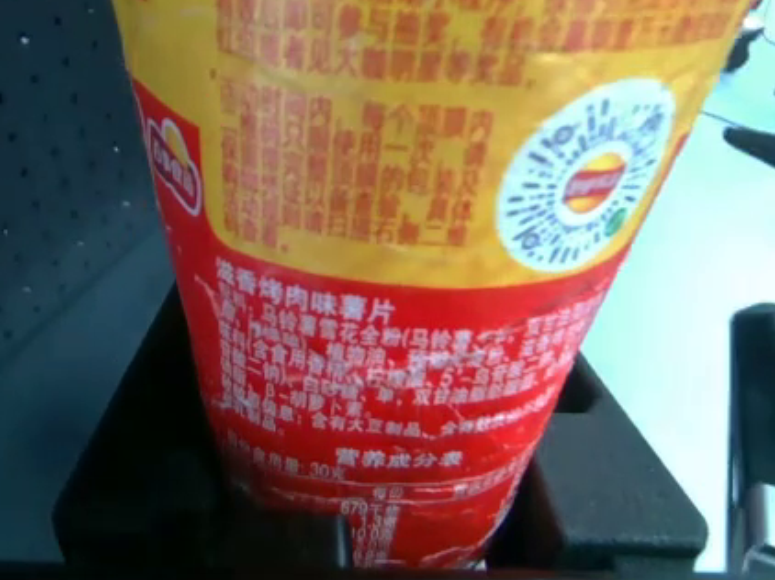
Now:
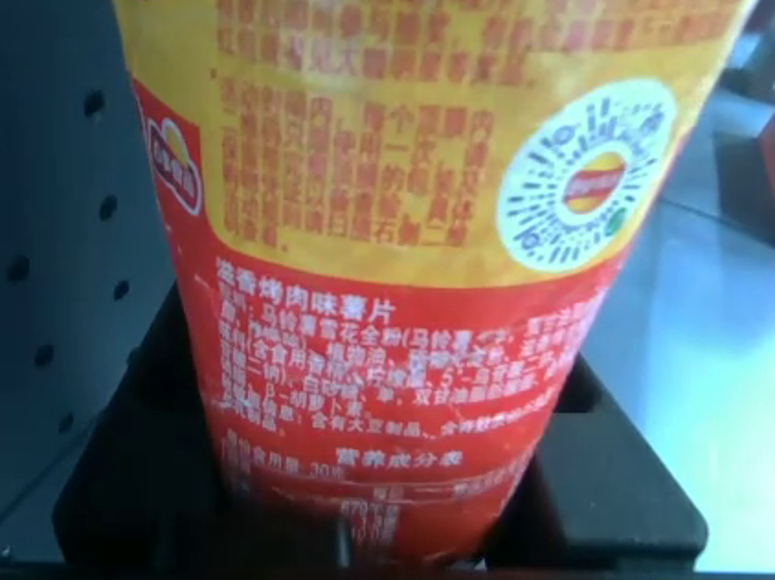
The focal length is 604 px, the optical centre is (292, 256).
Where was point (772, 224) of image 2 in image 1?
hidden
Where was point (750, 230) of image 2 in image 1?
hidden
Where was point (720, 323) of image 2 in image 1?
hidden
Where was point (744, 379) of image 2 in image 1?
hidden
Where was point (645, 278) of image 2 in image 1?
hidden
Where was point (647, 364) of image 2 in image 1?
hidden
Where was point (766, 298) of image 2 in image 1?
hidden
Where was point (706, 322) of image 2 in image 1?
hidden
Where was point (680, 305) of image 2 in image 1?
hidden
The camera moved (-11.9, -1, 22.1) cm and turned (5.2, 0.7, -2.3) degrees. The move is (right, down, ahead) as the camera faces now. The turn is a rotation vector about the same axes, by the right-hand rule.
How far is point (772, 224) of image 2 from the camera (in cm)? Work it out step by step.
Match in image 1: hidden, so can't triangulate
Depth by eye ≈ 38.3 cm
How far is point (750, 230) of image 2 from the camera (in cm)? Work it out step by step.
Match in image 1: hidden, so can't triangulate
Depth by eye ≈ 37.4 cm
